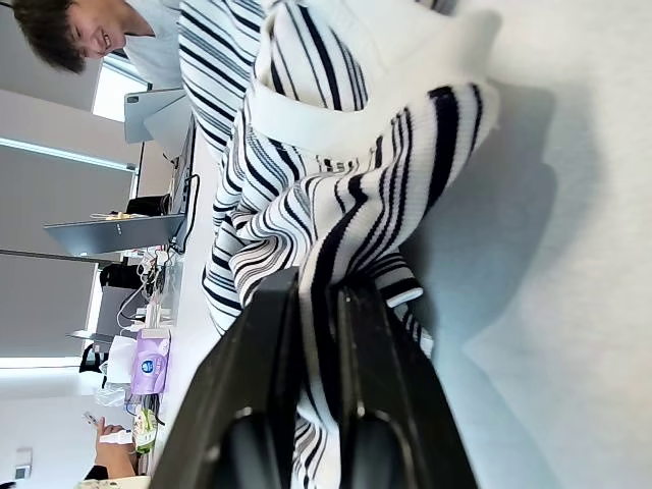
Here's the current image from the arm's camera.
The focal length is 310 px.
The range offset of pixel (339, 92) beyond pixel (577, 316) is 1.4 inches.
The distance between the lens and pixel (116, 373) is 25.7 inches.
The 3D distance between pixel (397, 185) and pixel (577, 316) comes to 2.0 inches.
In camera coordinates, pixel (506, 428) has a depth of 3.1 inches.
